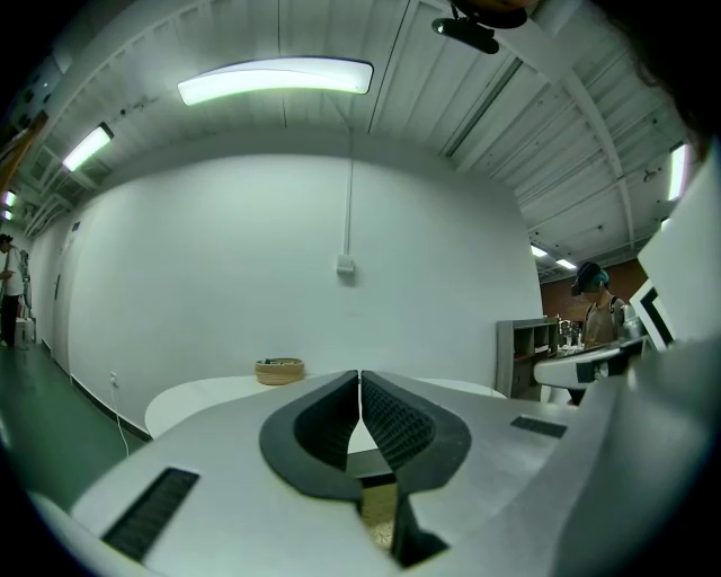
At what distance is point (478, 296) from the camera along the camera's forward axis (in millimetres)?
1131

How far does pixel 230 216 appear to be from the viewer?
0.89 metres

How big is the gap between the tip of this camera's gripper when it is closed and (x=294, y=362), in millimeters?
798

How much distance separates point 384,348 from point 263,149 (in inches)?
67.90

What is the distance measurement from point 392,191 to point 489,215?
3.402 ft

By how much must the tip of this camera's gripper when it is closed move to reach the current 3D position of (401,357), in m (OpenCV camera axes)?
(0.222, 0.352, 0.823)

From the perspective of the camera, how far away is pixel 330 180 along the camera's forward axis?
1068 mm

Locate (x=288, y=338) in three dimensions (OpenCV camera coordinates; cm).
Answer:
(-38.4, 26.7, 83.8)

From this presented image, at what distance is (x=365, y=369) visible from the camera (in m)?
0.88

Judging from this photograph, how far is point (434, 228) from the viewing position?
1.16m

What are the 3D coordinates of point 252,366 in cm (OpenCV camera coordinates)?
(-57.9, 42.0, 76.9)

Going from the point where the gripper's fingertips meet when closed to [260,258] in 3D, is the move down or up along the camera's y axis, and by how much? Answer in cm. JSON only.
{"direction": "up", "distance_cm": 22.1}

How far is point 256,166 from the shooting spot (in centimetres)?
98.6

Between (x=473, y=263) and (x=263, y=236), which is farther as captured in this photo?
(x=473, y=263)

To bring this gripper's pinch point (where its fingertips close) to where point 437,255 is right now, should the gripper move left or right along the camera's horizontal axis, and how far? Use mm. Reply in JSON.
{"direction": "right", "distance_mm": 519}

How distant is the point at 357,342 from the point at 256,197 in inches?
44.01

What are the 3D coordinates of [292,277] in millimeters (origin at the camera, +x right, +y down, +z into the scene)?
(-383, -57, 899)

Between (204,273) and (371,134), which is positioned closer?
(204,273)

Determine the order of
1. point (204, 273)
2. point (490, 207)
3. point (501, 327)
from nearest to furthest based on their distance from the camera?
point (204, 273)
point (501, 327)
point (490, 207)

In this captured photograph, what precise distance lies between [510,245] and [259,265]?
2.14 metres

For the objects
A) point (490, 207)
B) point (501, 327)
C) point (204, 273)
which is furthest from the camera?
point (490, 207)

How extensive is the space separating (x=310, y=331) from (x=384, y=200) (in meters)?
0.99

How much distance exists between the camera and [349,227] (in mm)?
1025

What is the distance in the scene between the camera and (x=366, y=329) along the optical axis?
927 mm

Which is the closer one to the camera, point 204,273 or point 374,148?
point 204,273

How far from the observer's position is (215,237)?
2.772ft

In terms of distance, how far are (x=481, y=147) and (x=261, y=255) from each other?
2007mm
